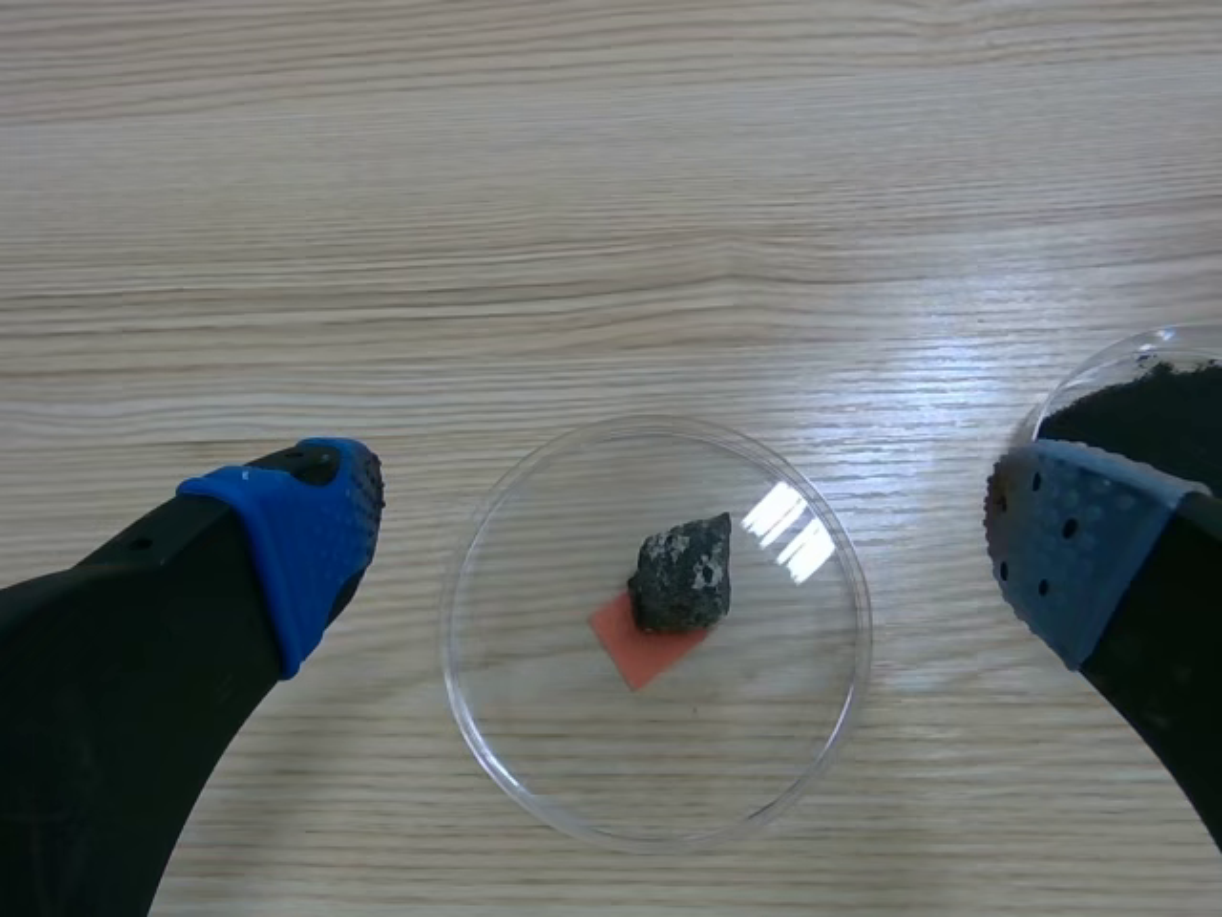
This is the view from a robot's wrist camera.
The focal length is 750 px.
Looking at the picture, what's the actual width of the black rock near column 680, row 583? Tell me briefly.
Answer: The black rock near column 680, row 583: about 1.9 centimetres.
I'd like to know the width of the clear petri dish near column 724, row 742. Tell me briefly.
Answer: I'd estimate 9.4 centimetres.
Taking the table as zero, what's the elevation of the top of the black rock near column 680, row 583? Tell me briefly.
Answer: Its top is 2.5 centimetres up.
